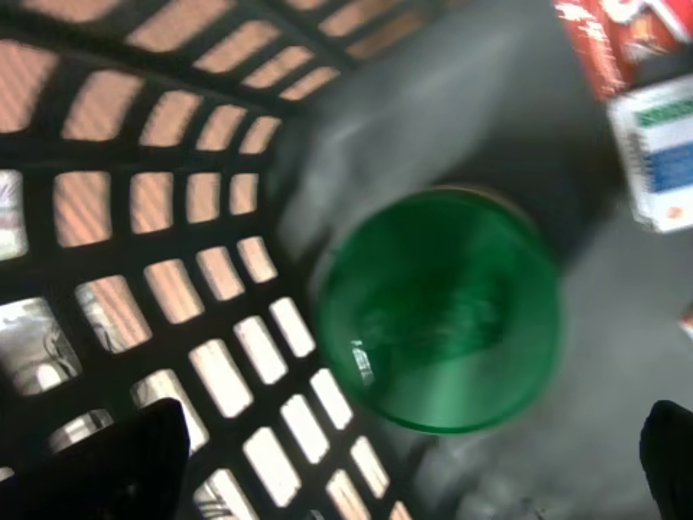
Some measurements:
<question>If objects were handed over in order from the top of the image to the bottom, which of the green-lidded jar or the red-brown snack packet at pixel (622, 31) would be handed over last?</question>
<answer>the green-lidded jar</answer>
<question>If every pixel's y were replaced by height minus y, which side would the red-brown snack packet at pixel (622, 31) land on, right or left?</question>
<answer>right</answer>
<question>Suppose a calibration error shifted a marker from the red-brown snack packet at pixel (622, 31) to the green-lidded jar. In which direction is the shift, left or right?</question>
<answer>left</answer>
<question>After mirroring the image left-to-right, which would appear higher, the green-lidded jar or the red-brown snack packet at pixel (622, 31)?</question>
<answer>the red-brown snack packet</answer>
